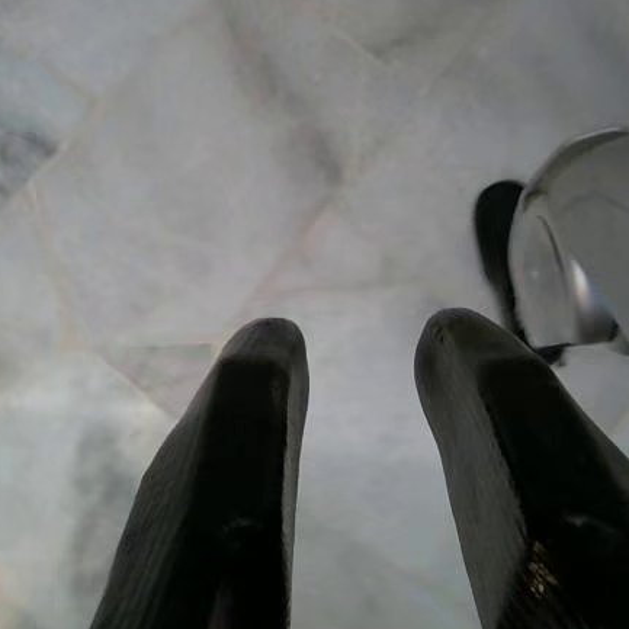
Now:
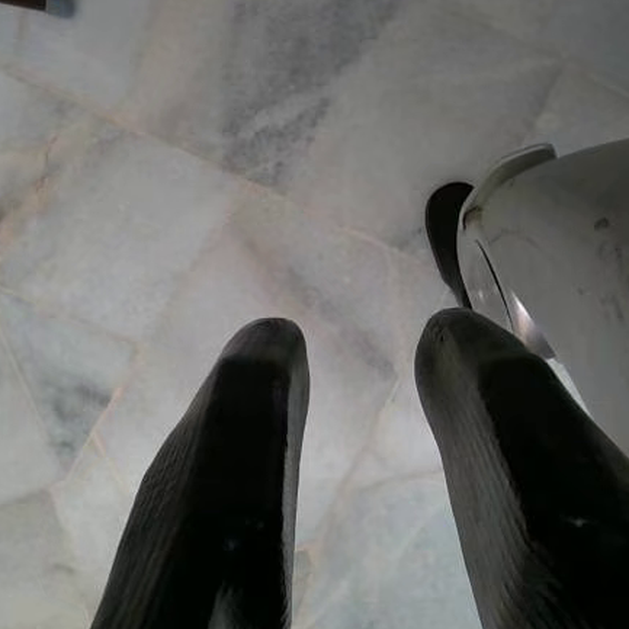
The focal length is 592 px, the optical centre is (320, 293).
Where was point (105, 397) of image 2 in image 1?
[51, 148]
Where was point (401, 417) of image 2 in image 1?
[336, 226]
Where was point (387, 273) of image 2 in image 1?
[357, 78]
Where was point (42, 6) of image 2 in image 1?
out of view
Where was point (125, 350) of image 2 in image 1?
[84, 105]
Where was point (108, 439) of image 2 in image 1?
[44, 192]
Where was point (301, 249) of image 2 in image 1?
[280, 37]
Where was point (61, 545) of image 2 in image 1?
out of view
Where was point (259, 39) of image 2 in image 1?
out of view
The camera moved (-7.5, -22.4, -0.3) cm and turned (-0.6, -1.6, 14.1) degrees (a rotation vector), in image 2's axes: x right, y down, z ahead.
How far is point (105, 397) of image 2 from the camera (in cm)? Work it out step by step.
Same point in image 1: (51, 148)
Lens distortion: small
Corrected for the turn = (51, 148) rotated by (0.6, 1.6, -14.1) degrees = (43, 211)
Disparity in y = 211 - 397 = -186 px
Pixels from centre = 211 - 293 = -82 px
Depth = (focal length · move down - pixels from centre · move ahead) / disparity = (592 · (-22.4) - (-82) · (-0.3)) / (-186) = (-13260.8 - 24.6) / (-186) = -13285.4 / (-186) = 71.4 cm
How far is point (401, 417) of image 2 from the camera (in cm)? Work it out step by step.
Same point in image 1: (336, 226)
Lens distortion: small
Corrected for the turn = (336, 226) rotated by (0.6, 1.6, -14.1) degrees = (335, 216)
Disparity in y = 216 - 417 = -201 px
Pixels from centre = 216 - 293 = -77 px
Depth = (focal length · move down - pixels from centre · move ahead) / disparity = (592 · (-22.4) - (-77) · (-0.3)) / (-201) = (-13260.8 - 23.1) / (-201) = -13283.9 / (-201) = 66.1 cm
